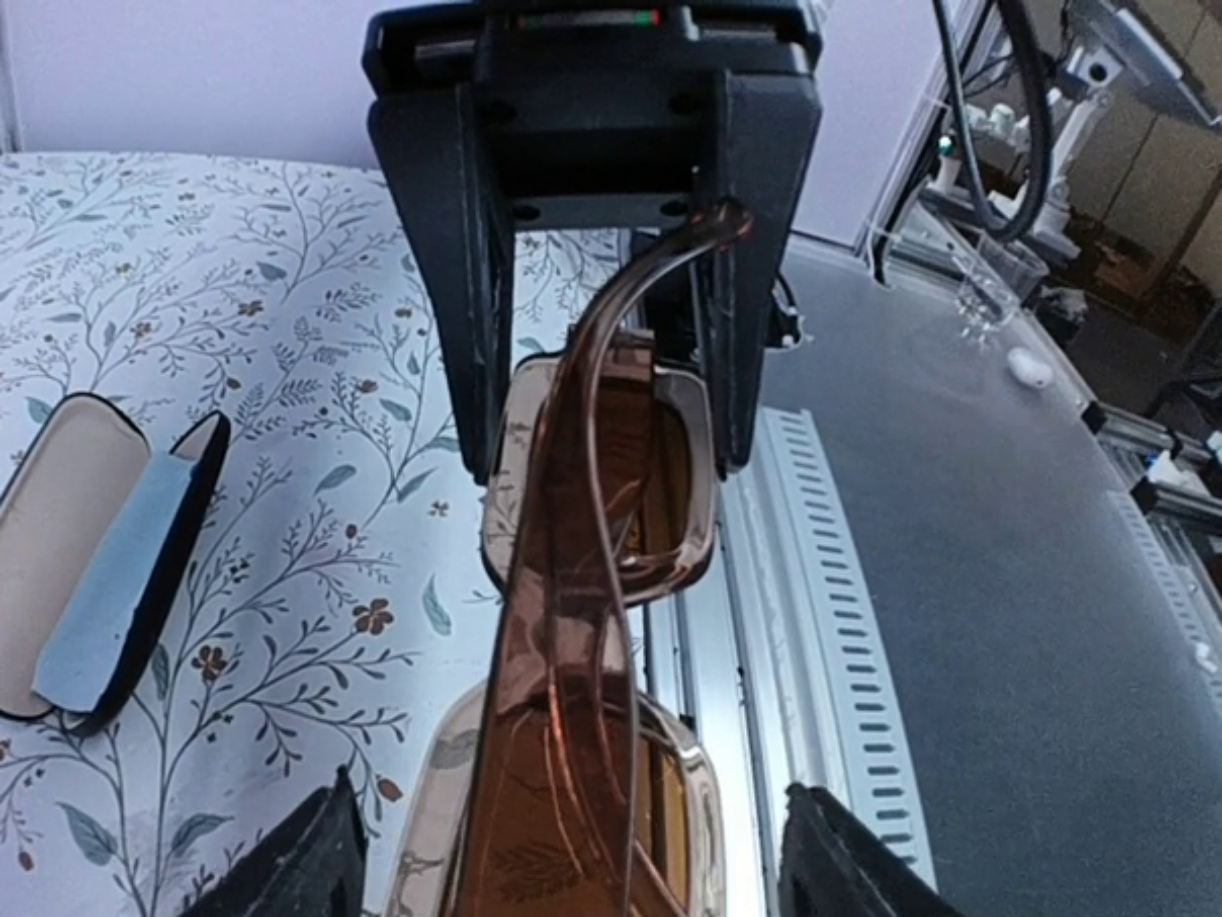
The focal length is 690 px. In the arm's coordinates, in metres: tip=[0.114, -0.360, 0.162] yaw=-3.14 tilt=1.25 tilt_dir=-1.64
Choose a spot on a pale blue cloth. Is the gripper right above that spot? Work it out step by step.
Pale blue cloth: at (81, 652)
Where the gripper would land: (570, 825)
Offset right in the image ≈ -0.165 m
Offset up in the image ≈ 0.074 m
Image right, in the arm's axes = (cos(yaw), sin(yaw)) = (cos(-3.14), sin(-3.14)) = (-1.000, -0.002)
Image up, in the arm's axes = (-sin(yaw), cos(yaw)) = (0.002, -1.000)
Move = offset right × image right + offset up × image up = -0.165 × (-1.000, -0.002) + 0.074 × (0.002, -1.000) = (0.165, -0.074) m
Target = tip + move = (0.114, -0.360) + (0.165, -0.074) = (0.279, -0.434) m
Distance to move = √(0.165² + (-0.074)²) = 0.181 m
Lined up (within 0.02 m)? 0.181 ≥ 0.02, so no
